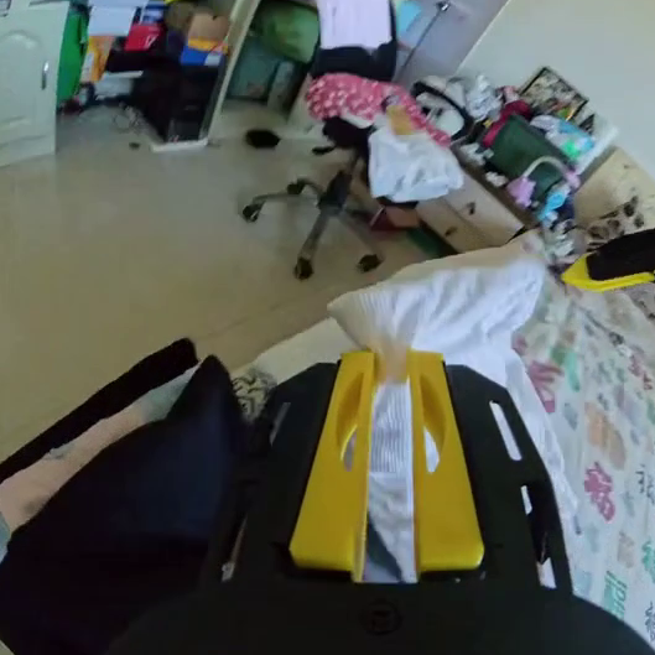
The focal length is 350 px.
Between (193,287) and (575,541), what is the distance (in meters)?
1.105

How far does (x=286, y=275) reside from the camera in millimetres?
1179

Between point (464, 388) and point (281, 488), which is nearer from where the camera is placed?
point (281, 488)

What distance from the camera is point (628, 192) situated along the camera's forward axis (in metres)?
1.128

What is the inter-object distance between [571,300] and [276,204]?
3.840ft

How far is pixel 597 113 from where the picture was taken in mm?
1134

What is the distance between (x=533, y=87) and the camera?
51.07 inches

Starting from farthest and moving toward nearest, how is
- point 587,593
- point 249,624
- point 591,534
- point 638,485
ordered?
point 638,485 → point 591,534 → point 587,593 → point 249,624

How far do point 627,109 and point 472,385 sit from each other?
1926mm

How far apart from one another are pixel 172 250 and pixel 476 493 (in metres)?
1.183

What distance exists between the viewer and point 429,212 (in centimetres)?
149.9

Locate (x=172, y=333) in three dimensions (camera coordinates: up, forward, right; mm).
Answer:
(-14, 914, -425)

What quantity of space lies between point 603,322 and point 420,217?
0.939 m

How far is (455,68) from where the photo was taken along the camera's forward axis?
4.946ft

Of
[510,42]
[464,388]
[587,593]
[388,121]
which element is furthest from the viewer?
[510,42]

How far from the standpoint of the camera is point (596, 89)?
109.1 centimetres

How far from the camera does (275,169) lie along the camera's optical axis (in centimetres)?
158.0

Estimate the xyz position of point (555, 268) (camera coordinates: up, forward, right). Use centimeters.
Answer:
(22.5, 105.4, 80.5)

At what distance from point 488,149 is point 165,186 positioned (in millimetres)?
1389

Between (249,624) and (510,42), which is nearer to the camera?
(249,624)

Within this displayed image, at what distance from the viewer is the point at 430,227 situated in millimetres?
1548

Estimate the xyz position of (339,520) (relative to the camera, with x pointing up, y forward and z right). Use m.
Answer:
(-0.040, 0.065, 0.001)

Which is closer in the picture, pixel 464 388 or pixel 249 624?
pixel 249 624
